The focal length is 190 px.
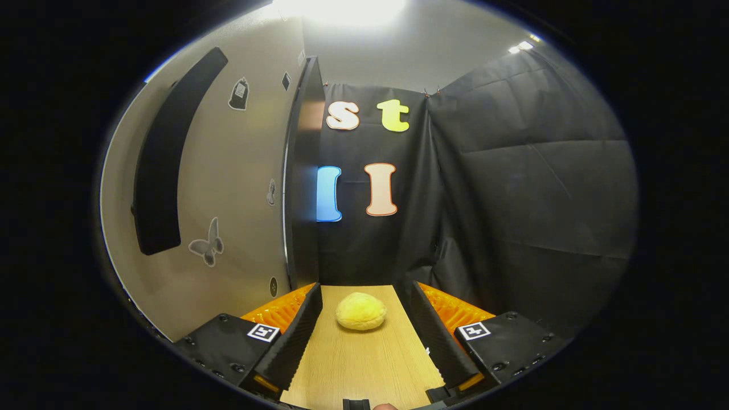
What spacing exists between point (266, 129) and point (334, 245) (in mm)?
753

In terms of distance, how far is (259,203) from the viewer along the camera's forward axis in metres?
0.228

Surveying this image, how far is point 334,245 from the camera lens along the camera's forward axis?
2.919ft

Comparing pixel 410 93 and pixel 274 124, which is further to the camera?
pixel 410 93

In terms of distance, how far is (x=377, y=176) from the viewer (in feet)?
3.068

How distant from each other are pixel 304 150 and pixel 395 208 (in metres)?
0.646

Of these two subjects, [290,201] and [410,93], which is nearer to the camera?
[290,201]

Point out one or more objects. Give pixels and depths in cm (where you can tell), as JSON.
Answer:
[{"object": "door", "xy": [227, 187]}, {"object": "dark bar handle", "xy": [166, 154]}, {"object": "sponge", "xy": [360, 311], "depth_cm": 45.1}]

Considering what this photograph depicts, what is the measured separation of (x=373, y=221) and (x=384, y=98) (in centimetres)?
89.9

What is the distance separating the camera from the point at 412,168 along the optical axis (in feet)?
3.203

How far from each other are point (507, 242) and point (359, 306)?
1.801 feet

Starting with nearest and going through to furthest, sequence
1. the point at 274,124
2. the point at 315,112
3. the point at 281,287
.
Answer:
1. the point at 274,124
2. the point at 281,287
3. the point at 315,112

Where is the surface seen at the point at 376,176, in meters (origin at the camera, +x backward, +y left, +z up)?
(-0.935, -0.056, 0.197)

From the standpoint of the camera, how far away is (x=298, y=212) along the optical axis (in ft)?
1.262

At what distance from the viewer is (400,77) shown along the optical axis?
99.2 cm

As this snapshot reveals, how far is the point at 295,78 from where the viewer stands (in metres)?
0.271

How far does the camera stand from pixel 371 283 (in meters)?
0.931

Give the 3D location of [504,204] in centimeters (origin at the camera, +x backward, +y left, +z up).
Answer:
(-50.0, -48.7, 1.8)
